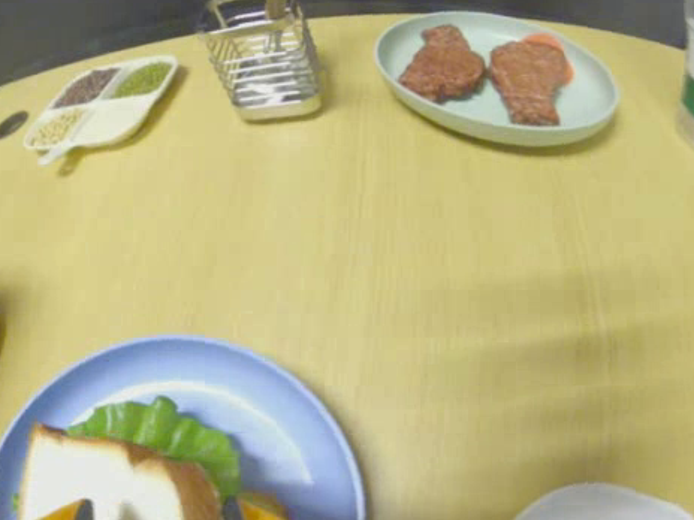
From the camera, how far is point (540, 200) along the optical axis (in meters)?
0.32

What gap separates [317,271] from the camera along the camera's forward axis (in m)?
0.31

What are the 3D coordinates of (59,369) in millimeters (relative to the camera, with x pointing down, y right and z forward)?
(81, -184, 270)

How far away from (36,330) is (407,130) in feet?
1.08

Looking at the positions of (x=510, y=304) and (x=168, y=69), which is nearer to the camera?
(x=510, y=304)

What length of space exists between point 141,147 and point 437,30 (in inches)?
12.55

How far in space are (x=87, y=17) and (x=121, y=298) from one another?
1.914 feet

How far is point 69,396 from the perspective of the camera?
23.5 cm

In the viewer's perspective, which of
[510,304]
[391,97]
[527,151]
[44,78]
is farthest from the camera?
[44,78]

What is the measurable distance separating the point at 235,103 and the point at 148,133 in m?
0.10

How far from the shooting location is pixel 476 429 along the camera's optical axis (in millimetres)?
238

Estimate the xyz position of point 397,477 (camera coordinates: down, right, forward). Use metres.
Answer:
(0.121, 0.033, 0.225)

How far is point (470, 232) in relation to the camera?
0.31 meters

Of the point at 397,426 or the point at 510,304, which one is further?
the point at 510,304

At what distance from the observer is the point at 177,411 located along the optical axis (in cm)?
23.2

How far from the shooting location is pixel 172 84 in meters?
0.47

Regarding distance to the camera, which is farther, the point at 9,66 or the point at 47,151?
the point at 9,66

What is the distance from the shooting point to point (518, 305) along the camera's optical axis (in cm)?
27.9

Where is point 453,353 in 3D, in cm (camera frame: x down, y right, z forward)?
(5.6, 6.2, 26.5)

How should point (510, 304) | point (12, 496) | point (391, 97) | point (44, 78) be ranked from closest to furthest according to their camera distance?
point (12, 496)
point (510, 304)
point (391, 97)
point (44, 78)

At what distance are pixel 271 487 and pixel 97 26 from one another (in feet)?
2.44

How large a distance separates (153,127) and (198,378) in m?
0.30

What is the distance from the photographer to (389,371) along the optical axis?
263 mm
